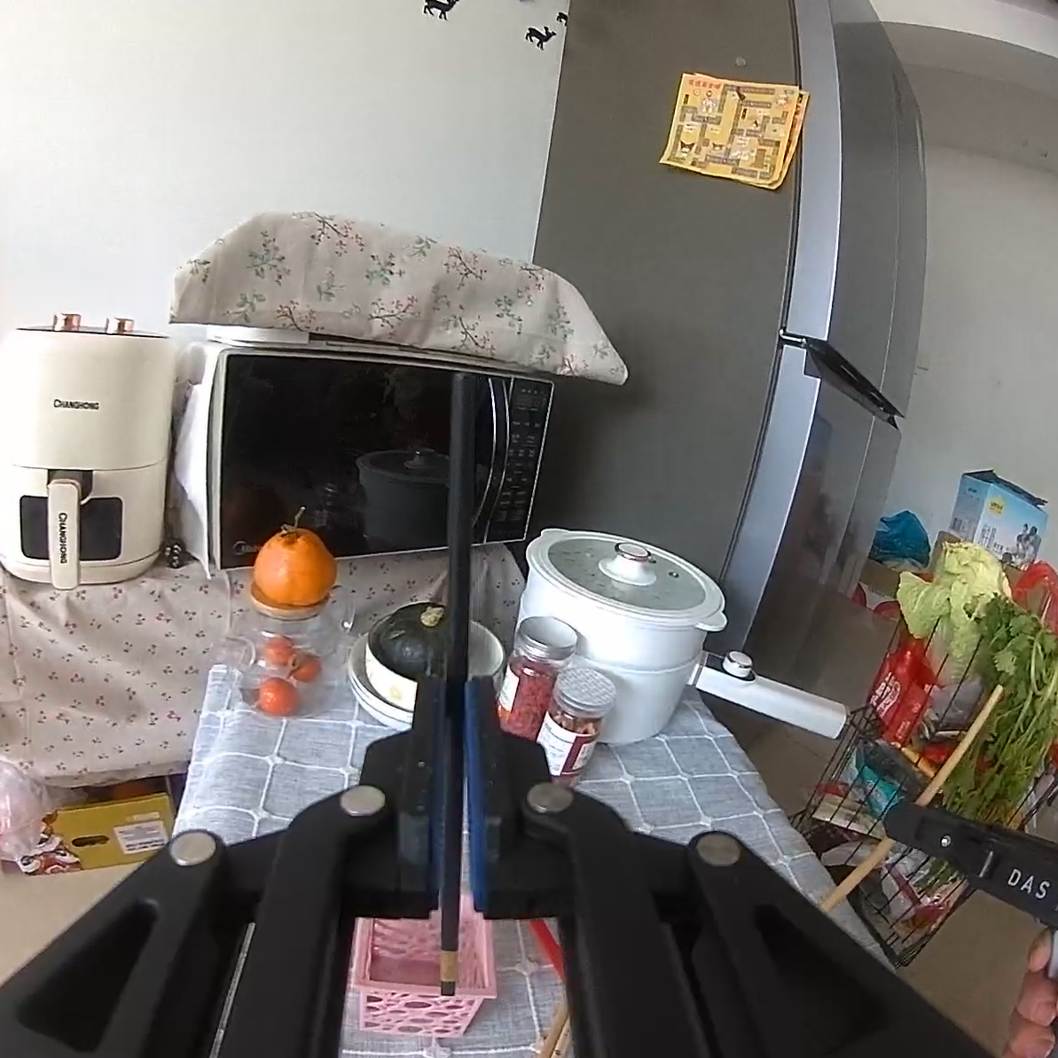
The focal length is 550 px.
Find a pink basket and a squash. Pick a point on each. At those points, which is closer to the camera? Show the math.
Pink basket: at (395, 956), depth: about 30.5 cm
Squash: at (297, 571), depth: about 48.4 cm
Comparison: 30.5 < 48.4
Answer: pink basket
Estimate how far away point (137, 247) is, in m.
0.604
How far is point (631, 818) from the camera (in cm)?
46.8
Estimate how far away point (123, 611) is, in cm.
55.0
